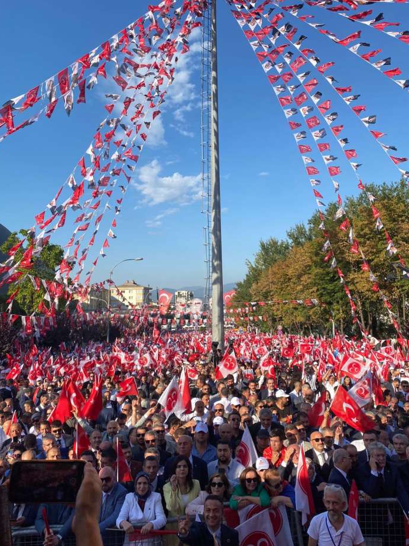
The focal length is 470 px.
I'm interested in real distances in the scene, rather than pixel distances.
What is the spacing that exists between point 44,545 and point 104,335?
4481cm

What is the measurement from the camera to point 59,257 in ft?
176

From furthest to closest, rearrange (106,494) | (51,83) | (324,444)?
(51,83), (324,444), (106,494)

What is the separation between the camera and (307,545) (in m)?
5.12

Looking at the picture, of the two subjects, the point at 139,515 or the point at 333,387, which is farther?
the point at 333,387

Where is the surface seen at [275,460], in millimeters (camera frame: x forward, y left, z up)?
(6617, -997, -2639)

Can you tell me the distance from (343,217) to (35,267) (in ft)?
106

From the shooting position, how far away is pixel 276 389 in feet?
43.2

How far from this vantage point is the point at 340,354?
18.7 metres

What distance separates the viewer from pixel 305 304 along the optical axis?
135ft

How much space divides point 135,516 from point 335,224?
39515 millimetres

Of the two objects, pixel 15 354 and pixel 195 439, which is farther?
pixel 15 354

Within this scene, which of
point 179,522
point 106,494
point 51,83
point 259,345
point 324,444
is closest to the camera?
point 179,522

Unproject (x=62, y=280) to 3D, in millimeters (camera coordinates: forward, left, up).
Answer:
(12963, 3905, -205)

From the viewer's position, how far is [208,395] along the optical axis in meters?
11.2

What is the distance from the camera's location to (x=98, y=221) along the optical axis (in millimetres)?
14408

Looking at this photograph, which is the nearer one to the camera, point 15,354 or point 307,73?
point 307,73

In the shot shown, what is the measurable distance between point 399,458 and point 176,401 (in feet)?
16.4

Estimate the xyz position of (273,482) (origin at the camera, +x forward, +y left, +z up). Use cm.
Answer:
(499, -74, -223)

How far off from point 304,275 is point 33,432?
38.7 m

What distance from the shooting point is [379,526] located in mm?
5261

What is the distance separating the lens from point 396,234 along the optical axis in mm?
33364

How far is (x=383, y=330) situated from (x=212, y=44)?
107ft
